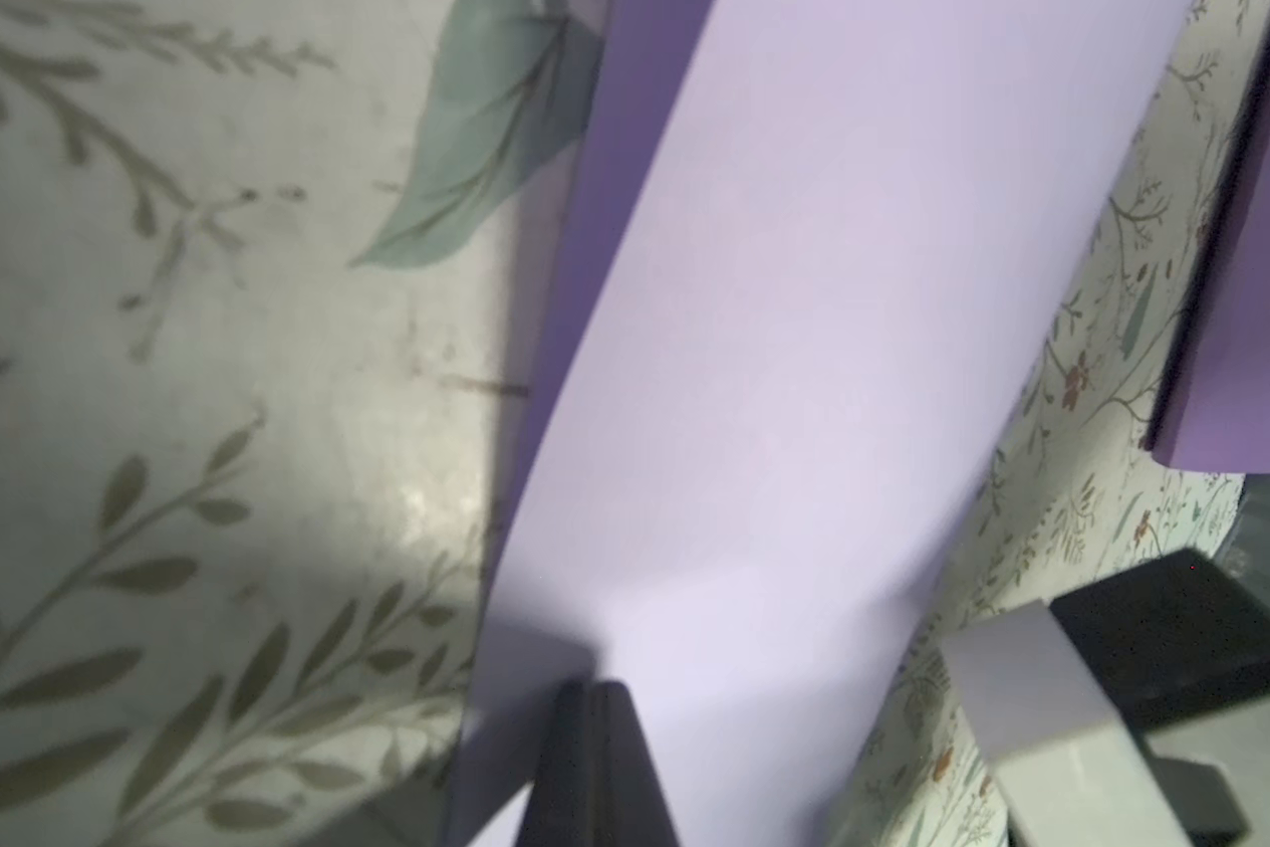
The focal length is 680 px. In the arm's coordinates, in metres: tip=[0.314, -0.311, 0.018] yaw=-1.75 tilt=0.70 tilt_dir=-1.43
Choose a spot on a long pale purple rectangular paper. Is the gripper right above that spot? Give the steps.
Long pale purple rectangular paper: at (1267, 319)
Going straight down, the gripper lands at: (574, 700)
Error right in the image ≈ 0.311 m
Error up in the image ≈ 0.009 m
Image right, in the arm's axes = (cos(yaw), sin(yaw)) = (cos(-1.75), sin(-1.75)) = (-0.178, -0.984)
Image up, in the arm's axes = (-sin(yaw), cos(yaw)) = (0.984, -0.178)
Move = error right · image right + error up · image up = 0.311 · (-0.178, -0.984) + 0.009 · (0.984, -0.178) = (-0.047, -0.308) m
Target = tip + move = (0.314, -0.311) + (-0.047, -0.308) = (0.267, -0.619) m
Length of the move = √((-0.047)² + (-0.308)²) = 0.312 m
Lined up (within 0.02 m)? 0.312 ≥ 0.02, so no
